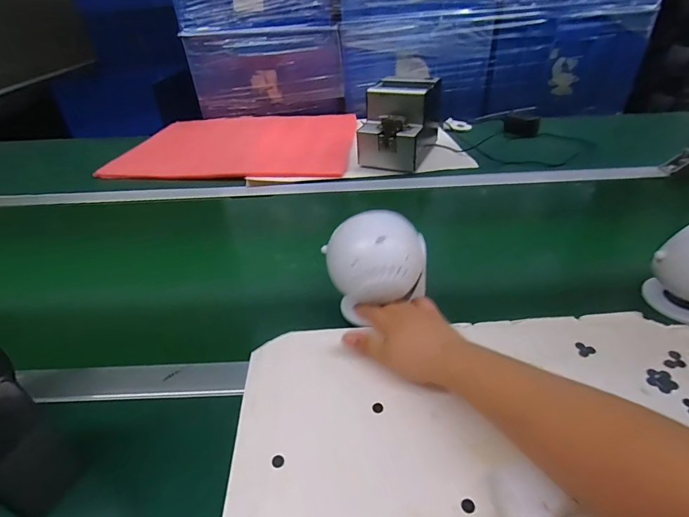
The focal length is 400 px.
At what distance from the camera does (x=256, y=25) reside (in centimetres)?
102.1

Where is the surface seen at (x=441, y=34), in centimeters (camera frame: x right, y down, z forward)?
(25.8, -59.5, 105.0)

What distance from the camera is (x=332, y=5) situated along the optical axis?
1.01m

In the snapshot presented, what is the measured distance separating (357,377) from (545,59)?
3.681ft

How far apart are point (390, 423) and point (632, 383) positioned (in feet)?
0.81

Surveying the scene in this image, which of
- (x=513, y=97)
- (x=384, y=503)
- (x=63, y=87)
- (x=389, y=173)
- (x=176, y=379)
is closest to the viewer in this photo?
(x=384, y=503)

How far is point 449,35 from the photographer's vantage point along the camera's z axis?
41.52 inches

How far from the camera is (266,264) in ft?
4.54

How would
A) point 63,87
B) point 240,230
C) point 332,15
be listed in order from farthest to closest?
point 63,87 > point 240,230 > point 332,15

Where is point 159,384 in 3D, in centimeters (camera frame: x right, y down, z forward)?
(-19.2, 13.1, 41.2)

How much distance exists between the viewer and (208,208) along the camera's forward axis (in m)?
1.28

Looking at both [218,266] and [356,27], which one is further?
[218,266]

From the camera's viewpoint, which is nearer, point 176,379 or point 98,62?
point 176,379

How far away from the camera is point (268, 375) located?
1.344 ft

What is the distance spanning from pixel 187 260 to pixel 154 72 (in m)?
1.44

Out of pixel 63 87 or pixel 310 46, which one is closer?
pixel 310 46

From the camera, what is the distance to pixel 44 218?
1.26 meters

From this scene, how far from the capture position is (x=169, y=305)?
4.363 feet

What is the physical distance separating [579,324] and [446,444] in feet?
0.71

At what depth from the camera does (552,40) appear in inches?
42.35

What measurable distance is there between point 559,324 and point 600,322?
0.140 feet

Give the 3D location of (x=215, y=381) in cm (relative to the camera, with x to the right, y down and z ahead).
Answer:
(-13.5, 12.9, 41.6)

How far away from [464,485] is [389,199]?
1.38 m
